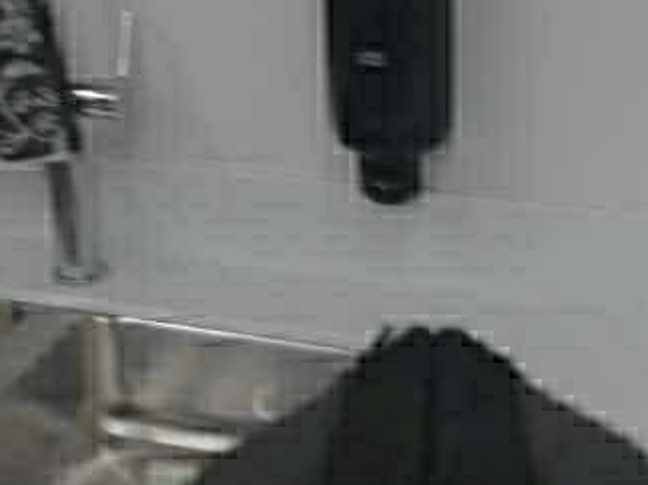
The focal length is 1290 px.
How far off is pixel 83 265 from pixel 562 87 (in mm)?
456

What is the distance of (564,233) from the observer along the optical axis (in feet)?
3.501

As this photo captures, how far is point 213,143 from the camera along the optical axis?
1.157 meters

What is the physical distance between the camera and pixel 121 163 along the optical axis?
47.09 inches

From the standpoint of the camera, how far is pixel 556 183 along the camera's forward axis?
3.459 ft

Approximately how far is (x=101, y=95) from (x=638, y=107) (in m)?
0.442

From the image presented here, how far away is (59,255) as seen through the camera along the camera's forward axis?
3.900ft

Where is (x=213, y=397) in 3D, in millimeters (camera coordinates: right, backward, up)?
(-95, -1125, -134)

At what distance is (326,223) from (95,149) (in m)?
0.222

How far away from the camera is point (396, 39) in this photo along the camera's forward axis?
3.149 ft

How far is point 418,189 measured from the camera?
1037mm

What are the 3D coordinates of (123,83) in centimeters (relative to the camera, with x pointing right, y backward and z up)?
(-16.6, -110.5, 13.2)

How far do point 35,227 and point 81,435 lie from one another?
0.736ft

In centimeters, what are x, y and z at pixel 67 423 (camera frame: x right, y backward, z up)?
(-21.9, -113.8, -15.7)

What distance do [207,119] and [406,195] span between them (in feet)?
0.707

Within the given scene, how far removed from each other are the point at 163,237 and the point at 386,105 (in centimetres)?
31.6

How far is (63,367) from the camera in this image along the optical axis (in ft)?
3.706

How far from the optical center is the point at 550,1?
998 millimetres
